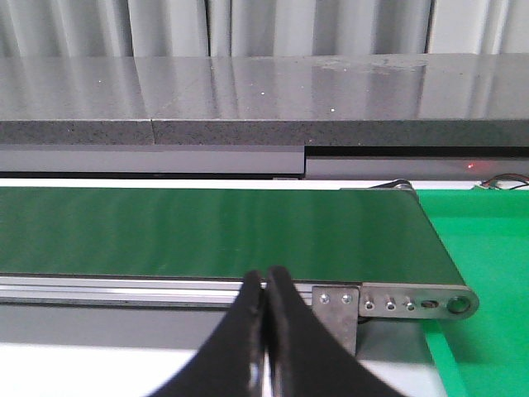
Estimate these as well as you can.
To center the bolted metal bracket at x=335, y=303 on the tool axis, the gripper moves 4.9 cm right and 11.1 cm down.
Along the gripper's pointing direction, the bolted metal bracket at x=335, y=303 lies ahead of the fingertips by 15.0 cm.
